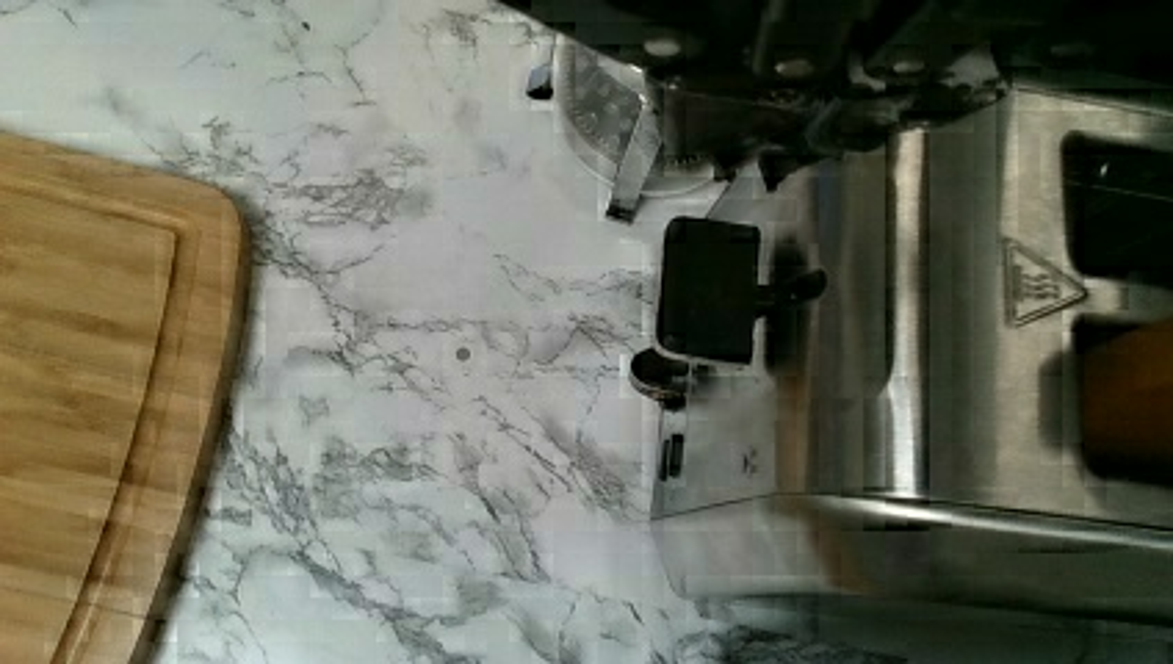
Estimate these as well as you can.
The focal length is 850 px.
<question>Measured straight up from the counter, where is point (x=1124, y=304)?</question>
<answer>0.190 metres</answer>
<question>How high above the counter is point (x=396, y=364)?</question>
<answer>0.000 metres</answer>
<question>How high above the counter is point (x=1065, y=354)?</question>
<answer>0.189 metres</answer>
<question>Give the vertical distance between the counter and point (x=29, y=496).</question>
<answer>0.019 metres</answer>
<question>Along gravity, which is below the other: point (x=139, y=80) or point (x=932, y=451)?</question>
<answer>point (x=139, y=80)</answer>
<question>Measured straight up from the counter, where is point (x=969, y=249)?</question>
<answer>0.186 metres</answer>
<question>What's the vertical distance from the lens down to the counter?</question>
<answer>0.365 metres</answer>
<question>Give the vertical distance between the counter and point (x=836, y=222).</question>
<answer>0.171 metres</answer>
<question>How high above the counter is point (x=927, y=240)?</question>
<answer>0.184 metres</answer>
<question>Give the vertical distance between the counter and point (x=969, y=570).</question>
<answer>0.175 metres</answer>
